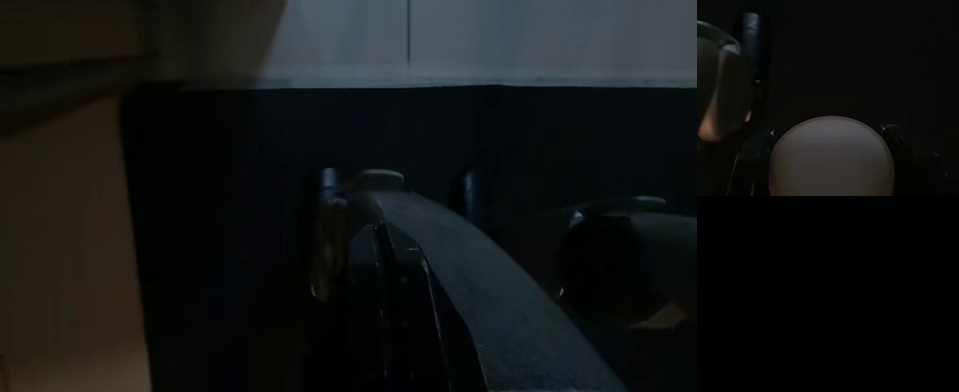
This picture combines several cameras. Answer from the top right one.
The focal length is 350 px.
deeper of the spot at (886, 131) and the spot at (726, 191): The spot at (886, 131).
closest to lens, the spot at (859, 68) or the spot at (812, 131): The spot at (812, 131).
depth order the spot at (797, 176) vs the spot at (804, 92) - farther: The spot at (804, 92).
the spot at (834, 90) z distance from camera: 637 mm.
